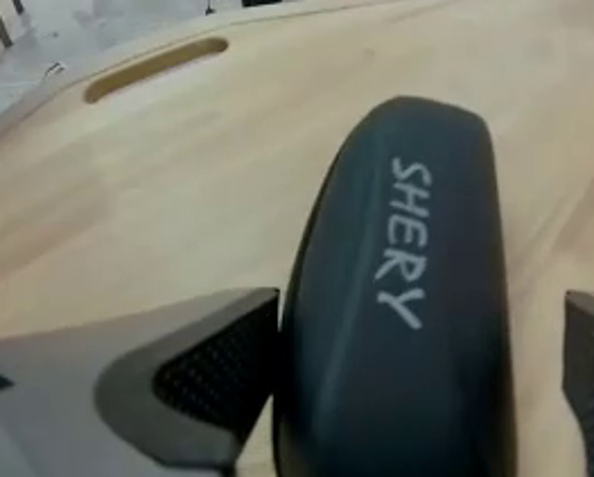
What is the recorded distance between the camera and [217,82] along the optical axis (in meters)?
0.234

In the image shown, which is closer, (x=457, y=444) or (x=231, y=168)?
(x=457, y=444)

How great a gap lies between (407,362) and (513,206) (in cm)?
11.7

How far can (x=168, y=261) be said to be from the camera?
16.8 centimetres

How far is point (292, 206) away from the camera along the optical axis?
0.174 m

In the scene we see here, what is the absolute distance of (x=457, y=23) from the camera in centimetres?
25.5

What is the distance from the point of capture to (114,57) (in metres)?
0.263

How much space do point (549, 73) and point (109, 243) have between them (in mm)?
328

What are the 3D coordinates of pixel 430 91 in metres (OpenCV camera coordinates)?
(0.089, -0.099, 0.208)

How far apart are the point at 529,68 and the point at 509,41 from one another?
4.7cm

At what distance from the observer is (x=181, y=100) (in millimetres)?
226

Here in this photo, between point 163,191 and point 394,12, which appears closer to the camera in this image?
point 163,191

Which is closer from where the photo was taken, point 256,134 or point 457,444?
point 457,444

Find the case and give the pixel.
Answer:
(394, 301)

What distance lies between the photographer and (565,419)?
0.357 feet

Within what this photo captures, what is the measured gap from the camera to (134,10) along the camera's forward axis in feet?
6.149

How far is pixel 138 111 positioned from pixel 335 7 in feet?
0.675

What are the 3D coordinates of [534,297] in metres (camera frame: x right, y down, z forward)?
(0.102, 0.033, 0.134)
